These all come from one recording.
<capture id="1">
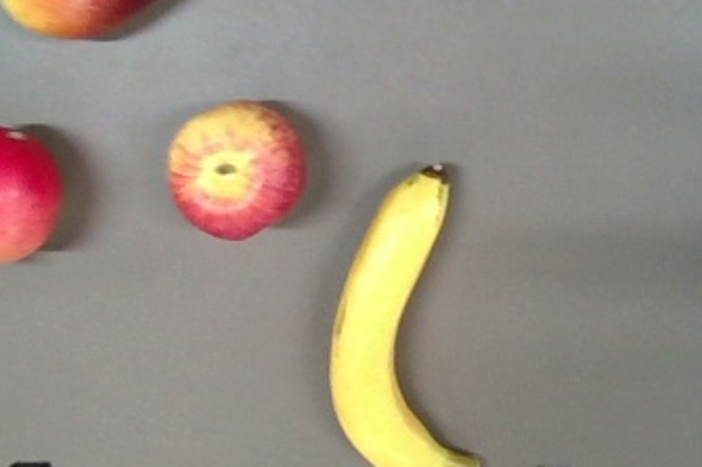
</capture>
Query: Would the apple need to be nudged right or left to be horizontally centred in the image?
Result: Right
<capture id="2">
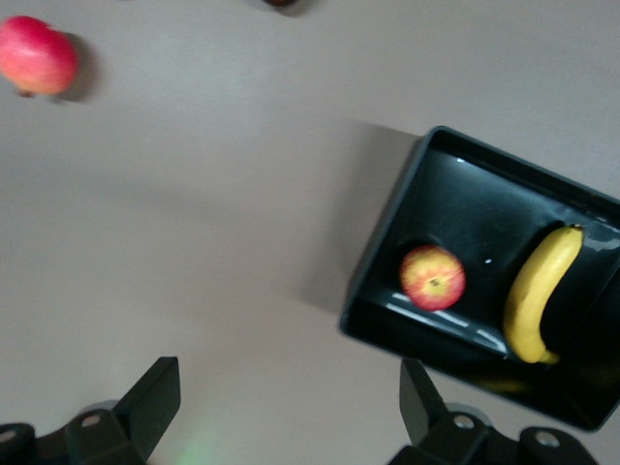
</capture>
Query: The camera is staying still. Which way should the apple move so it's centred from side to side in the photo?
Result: Left
